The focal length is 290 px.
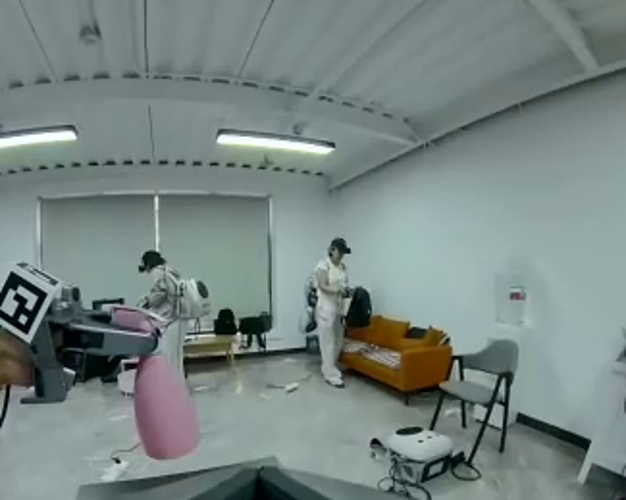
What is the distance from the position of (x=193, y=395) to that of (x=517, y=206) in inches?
153.27

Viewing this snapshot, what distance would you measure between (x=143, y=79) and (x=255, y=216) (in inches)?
114.97

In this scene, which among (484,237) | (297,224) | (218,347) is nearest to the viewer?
(484,237)

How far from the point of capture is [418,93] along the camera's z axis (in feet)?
9.443

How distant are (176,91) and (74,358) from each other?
8.993ft

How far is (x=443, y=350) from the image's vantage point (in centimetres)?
305.8

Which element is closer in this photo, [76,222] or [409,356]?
[409,356]

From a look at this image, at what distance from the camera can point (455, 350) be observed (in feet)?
10.075

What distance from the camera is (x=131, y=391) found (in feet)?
8.635

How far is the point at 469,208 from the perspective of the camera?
311.1 cm

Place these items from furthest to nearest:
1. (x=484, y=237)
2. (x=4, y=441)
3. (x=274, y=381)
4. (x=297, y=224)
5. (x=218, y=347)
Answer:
1. (x=297, y=224)
2. (x=218, y=347)
3. (x=274, y=381)
4. (x=484, y=237)
5. (x=4, y=441)

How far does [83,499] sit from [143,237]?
4.363 m

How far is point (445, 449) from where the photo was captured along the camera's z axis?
60.18 inches

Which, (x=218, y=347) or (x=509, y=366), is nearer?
(x=509, y=366)

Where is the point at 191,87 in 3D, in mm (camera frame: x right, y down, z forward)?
(-1004, -1496, 2400)

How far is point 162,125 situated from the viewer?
3083mm

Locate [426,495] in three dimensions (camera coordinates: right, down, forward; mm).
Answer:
(769, 1423, 1349)

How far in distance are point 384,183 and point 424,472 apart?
3.683 m

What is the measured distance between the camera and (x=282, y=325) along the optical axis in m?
4.949

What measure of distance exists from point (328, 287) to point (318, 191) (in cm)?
246.1

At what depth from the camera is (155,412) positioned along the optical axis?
289 millimetres

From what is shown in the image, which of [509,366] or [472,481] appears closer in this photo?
[472,481]

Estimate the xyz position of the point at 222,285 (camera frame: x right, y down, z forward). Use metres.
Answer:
(-1.480, 0.555, 4.612)
